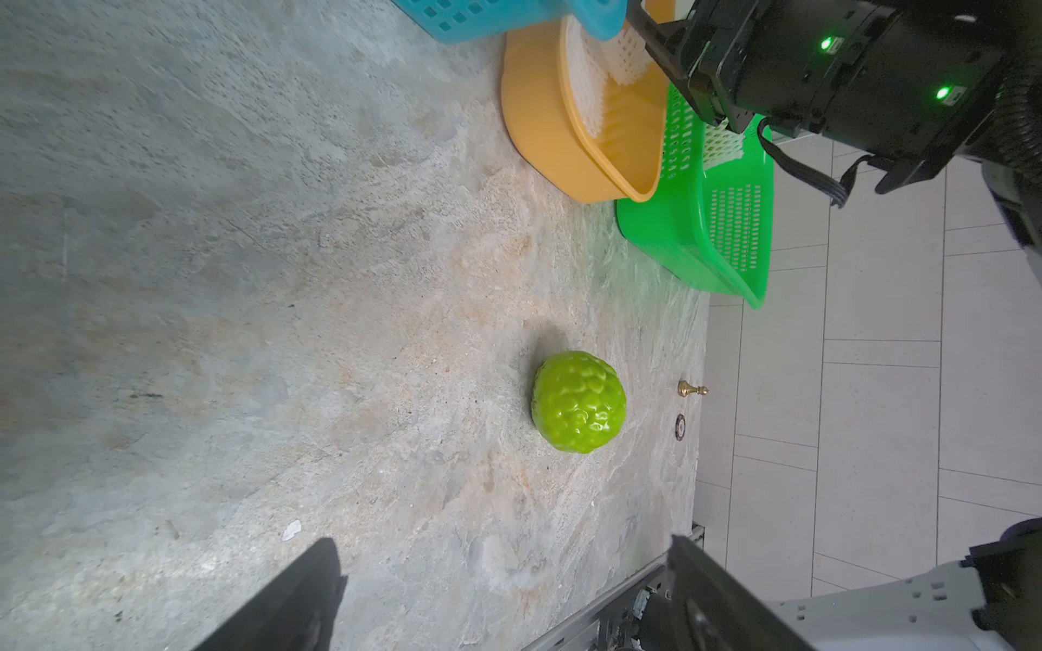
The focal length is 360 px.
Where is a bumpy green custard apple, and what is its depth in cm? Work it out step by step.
Position in the image: (577, 394)
Endpoints: (532, 396), (626, 407)
Apparent span = sqrt((626 - 532)^2 + (407 - 396)^2) = 95 px
Real span: about 6.9 cm
Depth = focal length * real span / apparent span = 360 * 6.9 / 95 = 26.1 cm
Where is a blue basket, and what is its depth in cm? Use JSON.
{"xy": [457, 21], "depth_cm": 19.9}
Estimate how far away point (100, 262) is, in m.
0.125
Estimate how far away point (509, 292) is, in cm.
27.7
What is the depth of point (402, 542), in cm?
21.8
